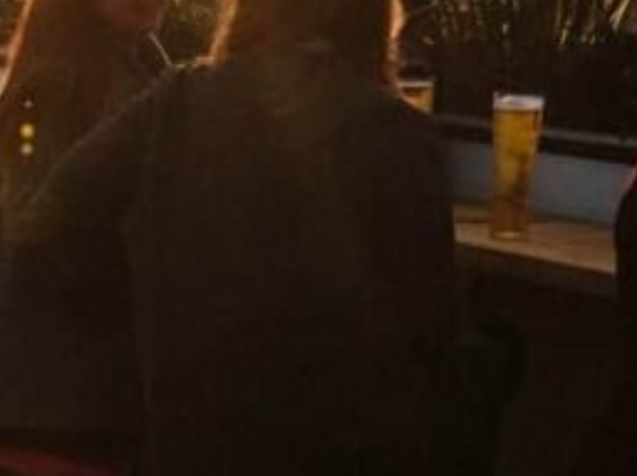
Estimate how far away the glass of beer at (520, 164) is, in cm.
354.7
